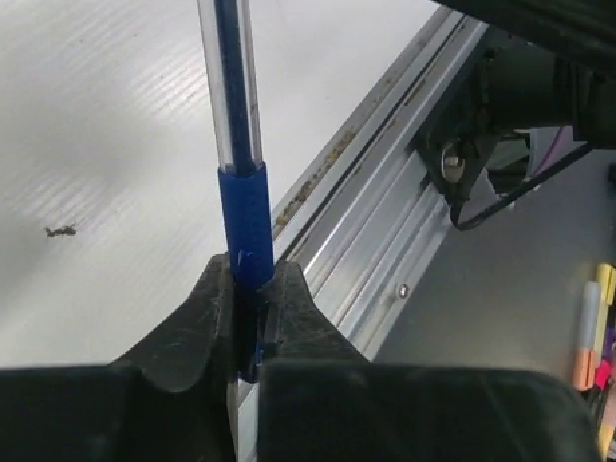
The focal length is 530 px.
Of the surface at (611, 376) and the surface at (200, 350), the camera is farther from the surface at (611, 376).
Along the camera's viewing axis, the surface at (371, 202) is 34 cm out.
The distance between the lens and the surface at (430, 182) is 38 cm.
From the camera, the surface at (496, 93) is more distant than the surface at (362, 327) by 5 cm.
